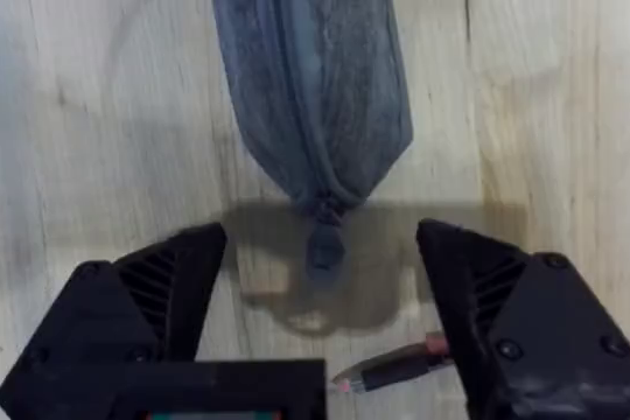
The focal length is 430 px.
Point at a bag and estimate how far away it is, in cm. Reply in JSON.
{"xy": [312, 56], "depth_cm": 12.9}
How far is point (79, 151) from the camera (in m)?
0.22
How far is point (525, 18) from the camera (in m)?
0.22
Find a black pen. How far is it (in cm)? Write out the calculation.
Position in the image: (413, 361)
Edge pixels: (387, 354), (397, 382)
Span in pixels = √((397 − 387)² + (382 − 354)²) = 30 px
Real span ≈ 1.5 cm
Distance = focal length × real span ÷ span in pixels = 430 × 1.5 ÷ 30 = 21.5 cm
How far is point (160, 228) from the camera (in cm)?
22.2
